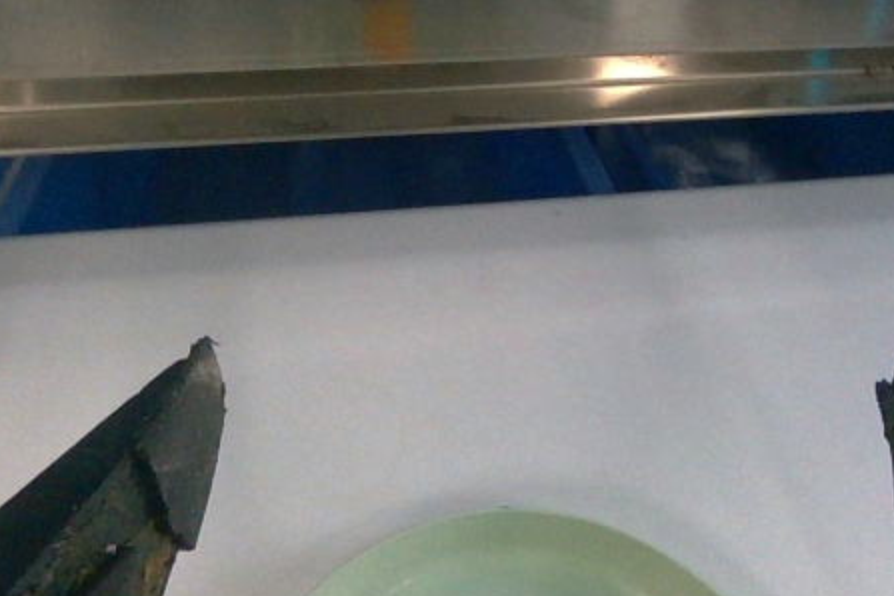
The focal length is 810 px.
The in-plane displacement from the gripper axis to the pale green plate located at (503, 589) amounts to 0.1 centimeters to the right and 17.3 centimeters down.
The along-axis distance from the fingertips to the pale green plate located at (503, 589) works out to 9.2 centimeters.
